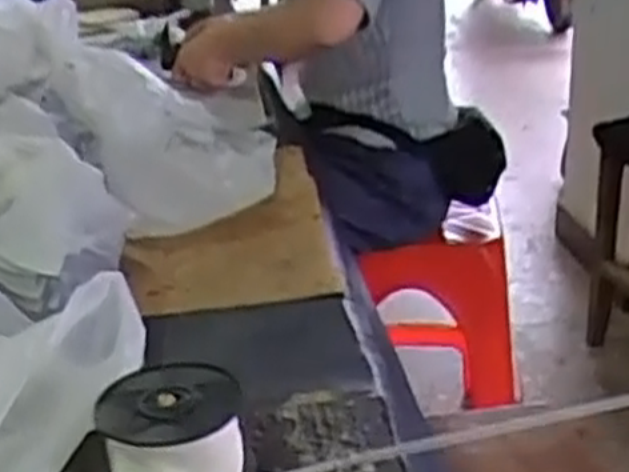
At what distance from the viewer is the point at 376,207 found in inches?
61.70

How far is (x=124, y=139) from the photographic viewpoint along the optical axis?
44.22 inches

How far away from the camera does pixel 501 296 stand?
75.04 inches

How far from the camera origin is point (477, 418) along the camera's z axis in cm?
115.7

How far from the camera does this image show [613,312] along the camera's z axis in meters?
2.36

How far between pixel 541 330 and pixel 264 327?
1.64 metres

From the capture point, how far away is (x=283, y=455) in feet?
2.26

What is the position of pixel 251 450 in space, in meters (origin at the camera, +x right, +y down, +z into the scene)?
(-0.043, 0.146, 0.695)

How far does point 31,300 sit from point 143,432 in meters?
0.33

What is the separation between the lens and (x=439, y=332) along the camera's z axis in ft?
6.83

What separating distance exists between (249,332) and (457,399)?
4.406 ft

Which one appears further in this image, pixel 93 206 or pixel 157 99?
pixel 157 99

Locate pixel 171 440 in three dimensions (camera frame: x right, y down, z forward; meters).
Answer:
(-0.085, 0.122, 0.603)

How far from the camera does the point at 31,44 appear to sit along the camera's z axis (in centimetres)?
115.0

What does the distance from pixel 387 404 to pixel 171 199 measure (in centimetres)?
50.4

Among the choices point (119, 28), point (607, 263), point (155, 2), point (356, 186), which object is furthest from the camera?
point (607, 263)

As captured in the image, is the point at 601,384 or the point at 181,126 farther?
the point at 601,384

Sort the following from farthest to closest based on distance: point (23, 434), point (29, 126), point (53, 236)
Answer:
1. point (29, 126)
2. point (53, 236)
3. point (23, 434)

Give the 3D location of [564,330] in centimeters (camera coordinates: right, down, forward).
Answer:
(59.0, 22.3, 248.1)

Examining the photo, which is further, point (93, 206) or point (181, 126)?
point (181, 126)

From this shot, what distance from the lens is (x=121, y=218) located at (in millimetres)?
989

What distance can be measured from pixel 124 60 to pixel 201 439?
2.140 feet

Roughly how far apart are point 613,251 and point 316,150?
105.4 centimetres
